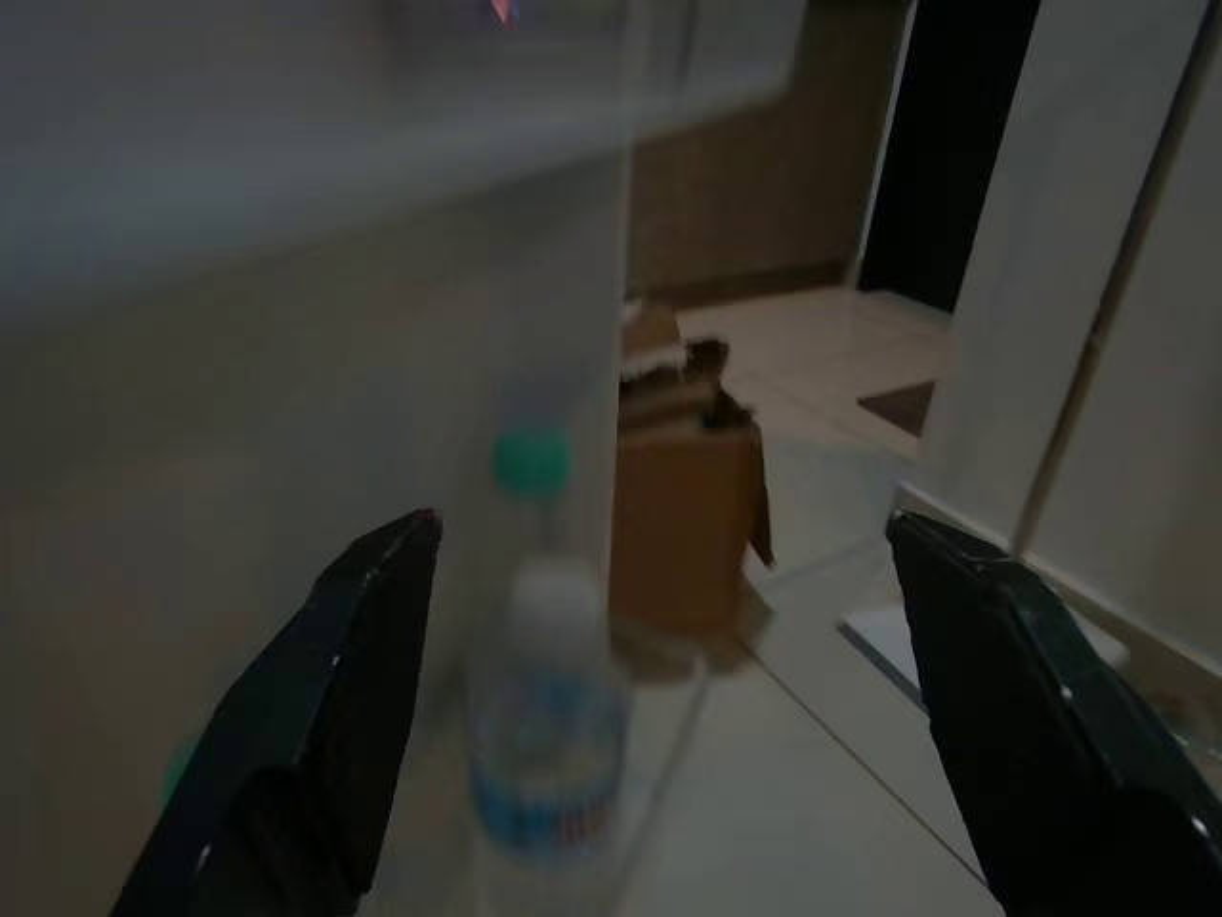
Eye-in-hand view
the green cap at pixel [531, 459] aperture needed = 0.029 m
nearest to cam (the green cap at pixel [531, 459]|the brown cardboard box) = the green cap
